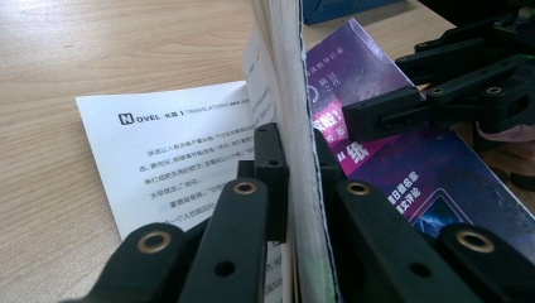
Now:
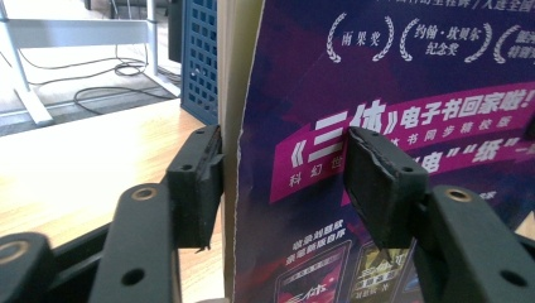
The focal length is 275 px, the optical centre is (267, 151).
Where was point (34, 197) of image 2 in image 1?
out of view
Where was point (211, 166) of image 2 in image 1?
on the gripper
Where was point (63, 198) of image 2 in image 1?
out of view
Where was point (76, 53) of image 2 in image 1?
out of view
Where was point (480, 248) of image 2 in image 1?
on the gripper
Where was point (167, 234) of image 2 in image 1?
on the gripper
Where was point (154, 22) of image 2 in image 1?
out of view
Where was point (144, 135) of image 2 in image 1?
out of view
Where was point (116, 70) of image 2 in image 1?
out of view
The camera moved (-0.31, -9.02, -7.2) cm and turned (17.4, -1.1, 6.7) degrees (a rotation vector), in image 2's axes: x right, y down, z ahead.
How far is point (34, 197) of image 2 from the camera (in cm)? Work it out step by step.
In image 1: out of view, so can't triangulate
Depth by eye ~ 26.8 cm
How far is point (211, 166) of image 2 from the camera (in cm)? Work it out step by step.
In image 1: it moves with the camera, so can't triangulate
Depth by eye ~ 8.4 cm
